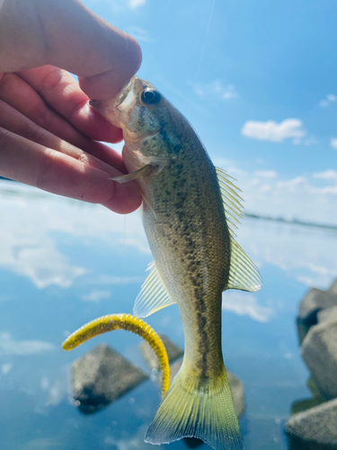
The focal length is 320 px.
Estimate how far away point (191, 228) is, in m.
0.26
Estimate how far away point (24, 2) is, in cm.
20.2
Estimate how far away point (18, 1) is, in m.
0.20
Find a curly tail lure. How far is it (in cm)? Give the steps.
Position in the image: (128, 327)
Opposite edges: (84, 325), (166, 353)
Apparent size = √((166 - 84)² + (353 - 325)²) = 87 px
Real size ≈ 6.0 cm
Depth = focal length · real size / apparent size = 320 · 6.0 / 87 = 22.1 cm
